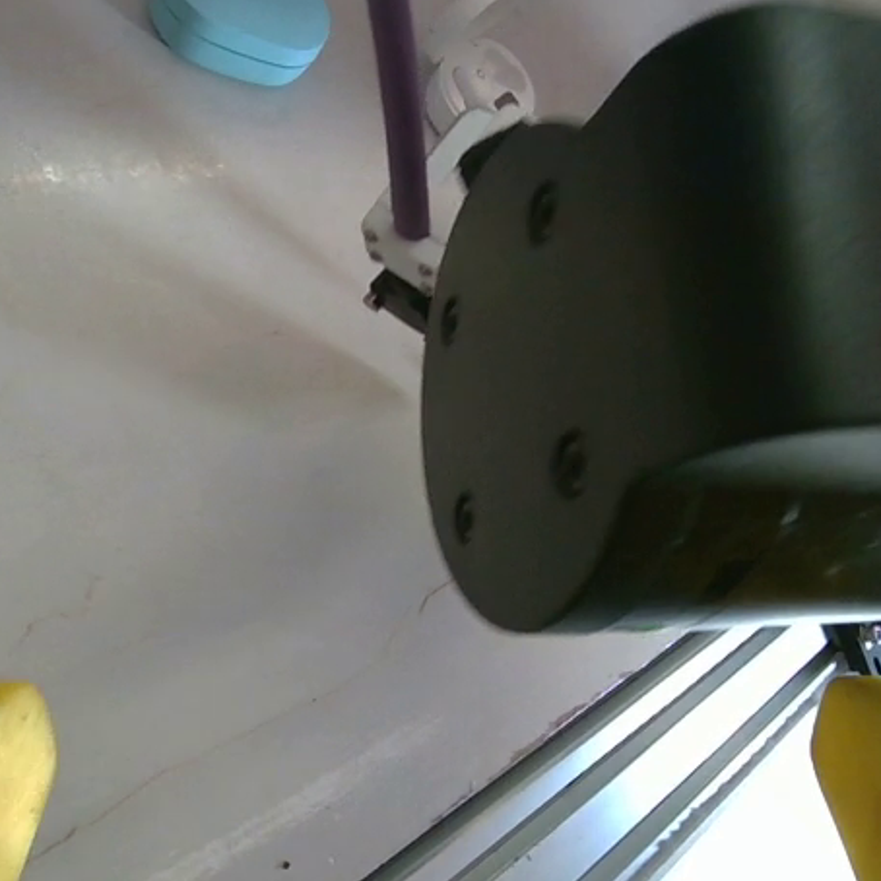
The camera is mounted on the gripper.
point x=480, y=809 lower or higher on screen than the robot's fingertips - lower
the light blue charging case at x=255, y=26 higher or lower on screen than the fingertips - higher
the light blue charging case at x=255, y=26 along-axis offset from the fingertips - 211 mm
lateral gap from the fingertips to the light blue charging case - left 56 mm
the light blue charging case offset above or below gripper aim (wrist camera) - up 85 mm
